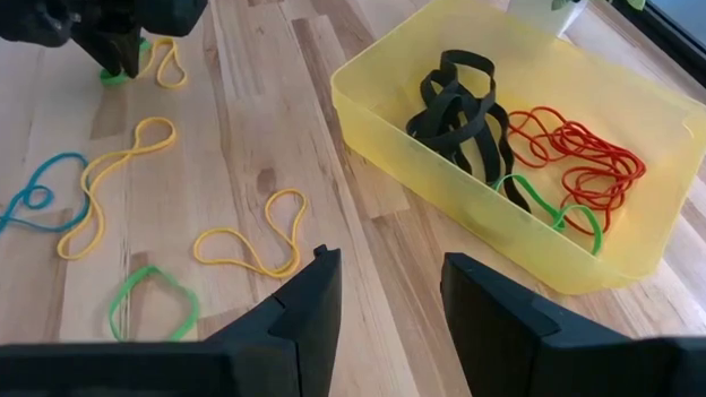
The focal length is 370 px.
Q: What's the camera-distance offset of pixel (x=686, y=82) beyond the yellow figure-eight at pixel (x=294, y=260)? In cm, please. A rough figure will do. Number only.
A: 11
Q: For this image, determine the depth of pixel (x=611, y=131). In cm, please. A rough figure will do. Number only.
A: 35
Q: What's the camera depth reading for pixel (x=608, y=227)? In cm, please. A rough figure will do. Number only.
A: 30
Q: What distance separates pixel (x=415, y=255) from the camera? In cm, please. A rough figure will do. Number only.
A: 29
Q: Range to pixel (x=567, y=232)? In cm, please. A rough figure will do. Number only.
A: 30
